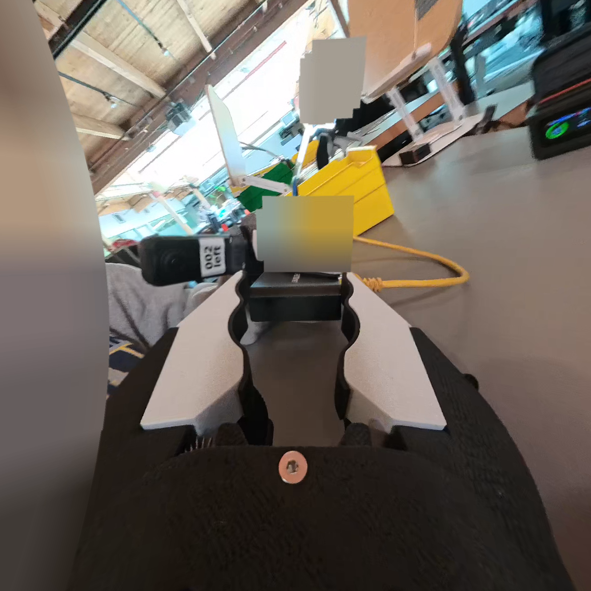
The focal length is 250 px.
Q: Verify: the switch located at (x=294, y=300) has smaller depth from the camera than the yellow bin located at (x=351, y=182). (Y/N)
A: Y
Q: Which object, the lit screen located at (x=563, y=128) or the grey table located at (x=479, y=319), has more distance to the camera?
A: lit screen
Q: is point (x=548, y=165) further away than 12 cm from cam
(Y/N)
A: Y
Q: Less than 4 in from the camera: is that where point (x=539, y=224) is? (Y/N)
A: N
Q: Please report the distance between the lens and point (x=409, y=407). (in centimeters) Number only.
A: 6.5
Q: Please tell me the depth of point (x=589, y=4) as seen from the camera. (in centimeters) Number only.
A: 138.5
